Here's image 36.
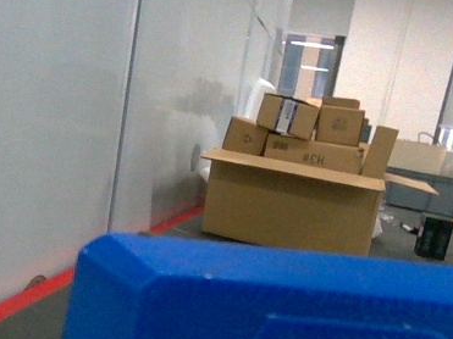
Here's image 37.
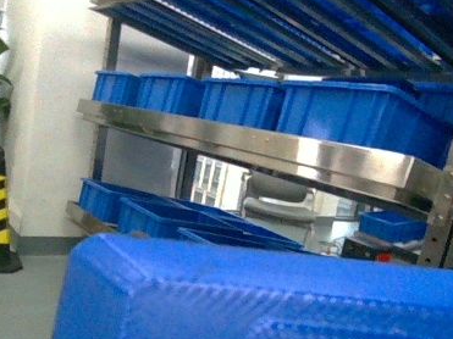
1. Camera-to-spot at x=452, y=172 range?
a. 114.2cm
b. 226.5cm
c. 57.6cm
a.
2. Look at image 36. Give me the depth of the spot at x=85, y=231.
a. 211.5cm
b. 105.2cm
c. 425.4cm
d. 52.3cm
b.
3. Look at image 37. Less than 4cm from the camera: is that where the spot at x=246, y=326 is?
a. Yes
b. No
b.
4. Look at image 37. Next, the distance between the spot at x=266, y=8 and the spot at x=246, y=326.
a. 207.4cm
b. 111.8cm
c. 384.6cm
a.
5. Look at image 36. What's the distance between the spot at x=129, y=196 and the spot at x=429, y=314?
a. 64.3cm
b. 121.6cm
b.
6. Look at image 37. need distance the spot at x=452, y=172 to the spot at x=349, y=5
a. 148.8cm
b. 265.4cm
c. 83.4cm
c.
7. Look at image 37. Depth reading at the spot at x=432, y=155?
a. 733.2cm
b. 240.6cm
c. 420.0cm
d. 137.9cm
d.
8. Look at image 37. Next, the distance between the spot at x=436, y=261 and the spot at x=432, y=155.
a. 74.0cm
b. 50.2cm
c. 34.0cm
c.
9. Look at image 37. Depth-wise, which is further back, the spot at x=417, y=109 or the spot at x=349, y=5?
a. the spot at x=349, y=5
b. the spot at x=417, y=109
a.
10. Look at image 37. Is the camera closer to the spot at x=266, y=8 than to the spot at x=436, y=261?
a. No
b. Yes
a.
